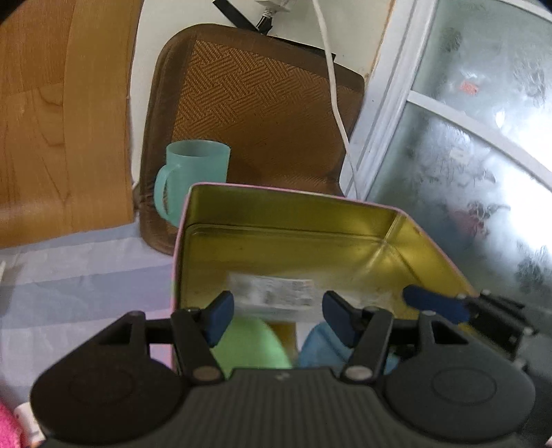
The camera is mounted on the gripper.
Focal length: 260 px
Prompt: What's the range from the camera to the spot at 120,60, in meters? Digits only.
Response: 0.197

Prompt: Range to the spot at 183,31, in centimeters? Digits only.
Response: 20.8

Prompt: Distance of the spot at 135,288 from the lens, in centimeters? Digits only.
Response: 21.3

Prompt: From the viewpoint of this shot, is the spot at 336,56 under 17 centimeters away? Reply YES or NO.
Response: NO

